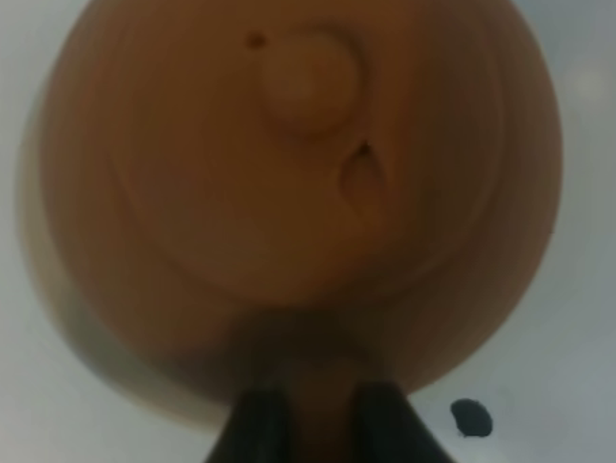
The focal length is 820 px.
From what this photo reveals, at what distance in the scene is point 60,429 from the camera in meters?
0.192

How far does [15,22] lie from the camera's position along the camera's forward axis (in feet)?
0.612

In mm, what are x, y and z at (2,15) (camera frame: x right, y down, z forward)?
(-69, -49, 186)

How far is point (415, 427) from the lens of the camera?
0.100 metres

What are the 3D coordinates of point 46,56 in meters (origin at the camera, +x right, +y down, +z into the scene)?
(-0.059, -0.040, 0.187)

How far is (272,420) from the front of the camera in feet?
0.344

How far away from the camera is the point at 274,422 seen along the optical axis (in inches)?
4.10

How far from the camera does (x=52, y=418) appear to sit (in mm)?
192

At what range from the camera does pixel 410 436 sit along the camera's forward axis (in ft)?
0.328

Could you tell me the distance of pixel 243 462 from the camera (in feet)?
0.309
